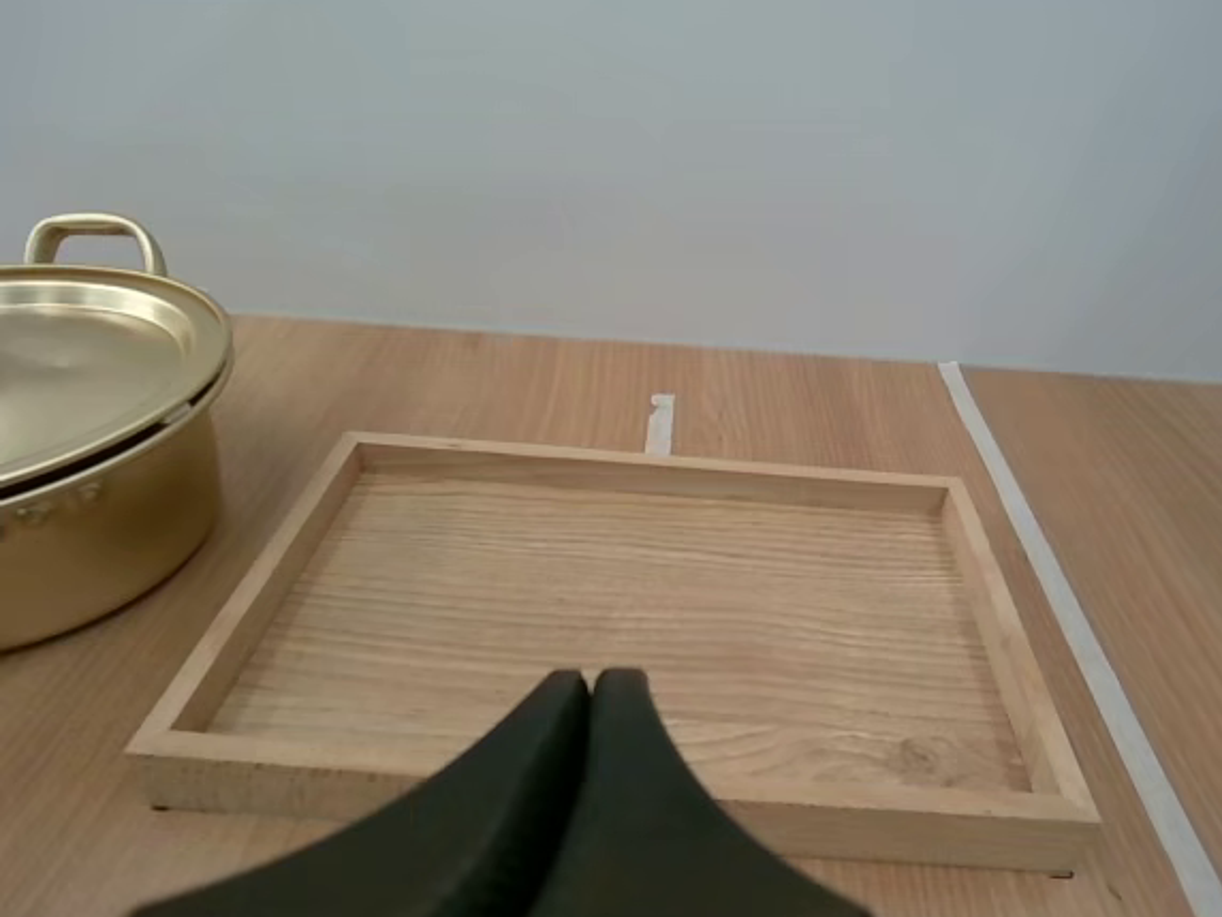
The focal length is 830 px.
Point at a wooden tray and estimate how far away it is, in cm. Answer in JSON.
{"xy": [819, 618], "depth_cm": 29.5}
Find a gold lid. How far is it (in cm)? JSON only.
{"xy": [107, 347], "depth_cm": 29.4}
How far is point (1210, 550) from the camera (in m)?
0.354
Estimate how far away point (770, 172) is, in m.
0.418
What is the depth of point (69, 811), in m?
0.227
